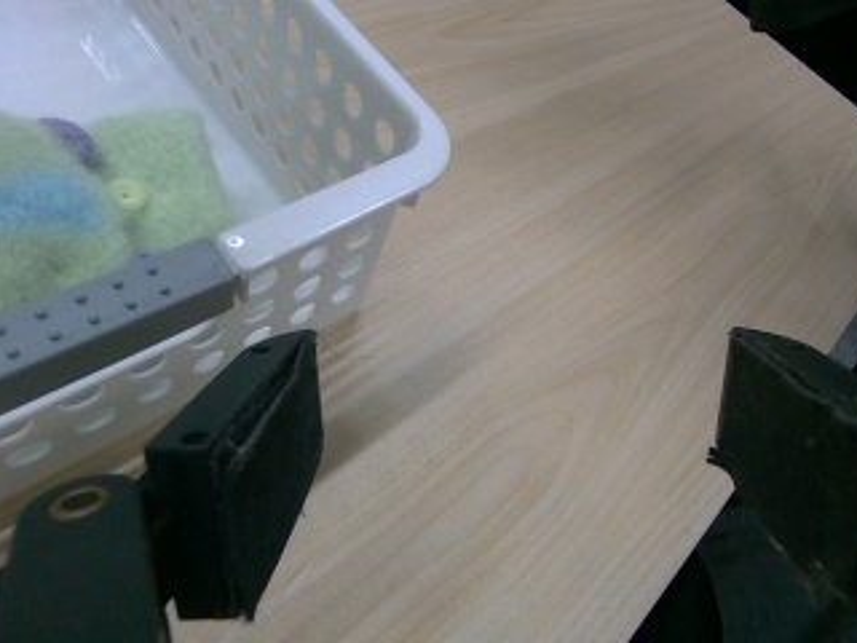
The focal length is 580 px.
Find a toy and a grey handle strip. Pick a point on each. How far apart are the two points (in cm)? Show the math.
Toy: pixel (28, 226), depth ≈ 13.4 cm
Grey handle strip: pixel (73, 333), depth ≈ 9.4 cm
Offset across the image ≈ 4.6 cm
Depth offset = 13.4 - 9.4 = 4.0 cm
Straight-line distance = sqrt(offset across the image^2 + depth offset^2) = sqrt(4.6^2 + 4.0^2) = 6.1 cm
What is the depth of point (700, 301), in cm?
26.9
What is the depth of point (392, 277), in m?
0.221
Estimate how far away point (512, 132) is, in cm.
29.0
